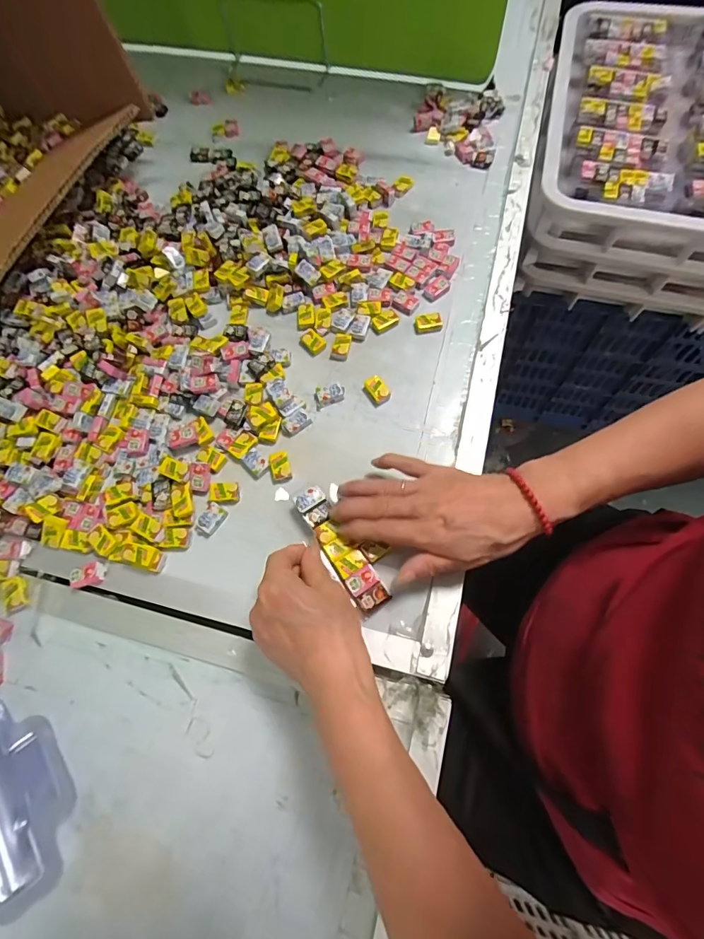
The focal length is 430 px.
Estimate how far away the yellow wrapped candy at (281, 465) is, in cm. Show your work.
Endpoints: (276, 451), (283, 482)
Real span ~ 2.9 cm
Apparent span = sqrt((283 - 276)**2 + (482 - 451)**2) = 32 px
Depth = focal length * real span / apparent span = 430 * 2.9 / 32 = 39.0 cm
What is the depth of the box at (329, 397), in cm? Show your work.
Endpoints: (314, 399), (344, 390)
Real span ~ 3.1 cm
Apparent span = sqrt((344 - 314)**2 + (399 - 390)**2) = 31 px
Depth = focal length * real span / apparent span = 430 * 3.1 / 31 = 43.0 cm
